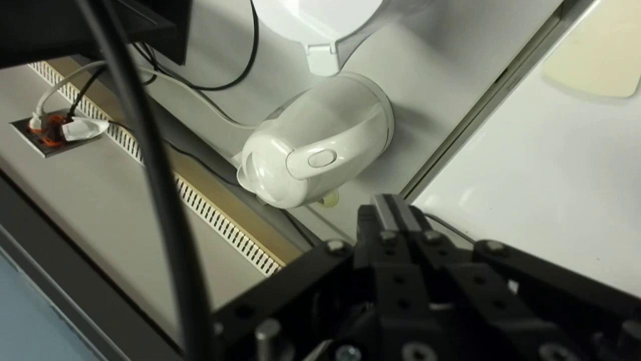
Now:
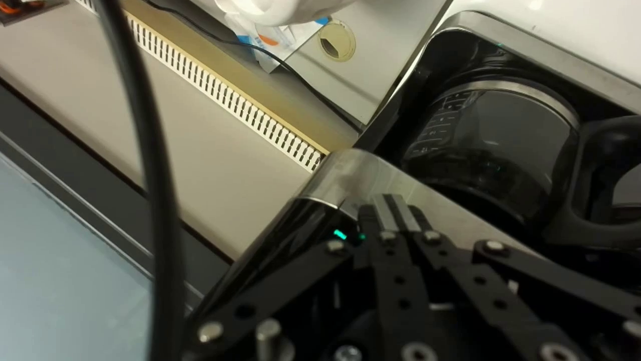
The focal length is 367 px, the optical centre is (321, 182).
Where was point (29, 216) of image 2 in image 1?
[37, 334]
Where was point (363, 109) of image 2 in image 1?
hidden
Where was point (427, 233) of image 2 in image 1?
on the gripper
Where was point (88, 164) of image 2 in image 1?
[103, 290]
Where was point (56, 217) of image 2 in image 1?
[62, 336]
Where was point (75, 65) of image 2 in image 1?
[101, 195]
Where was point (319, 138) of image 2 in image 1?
hidden
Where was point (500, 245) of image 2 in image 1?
on the gripper
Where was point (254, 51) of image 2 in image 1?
hidden
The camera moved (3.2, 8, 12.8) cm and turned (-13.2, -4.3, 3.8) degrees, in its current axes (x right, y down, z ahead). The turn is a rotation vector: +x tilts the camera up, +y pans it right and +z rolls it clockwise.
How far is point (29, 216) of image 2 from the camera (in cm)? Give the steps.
In image 1: (37, 334)
Lens distortion: small
With the camera's turn undone = (37, 334) rotated by (13.2, 4.3, -3.8) degrees = (102, 252)
Parallax in x = 102 − 29 = 73 px
Pixels from centre = 102 − 321 = -219 px
Depth = (focal length × move right − pixels from centre × move ahead) / parallax = (367 × 3.2 − (-219) × 12.8) / 73 = (1174.4 − (-2803.2)) / 73 = 3977.6 / 73 = 54.5 cm
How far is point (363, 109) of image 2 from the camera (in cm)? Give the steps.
In image 1: hidden, so can't triangulate
Depth ≈ 64.6 cm
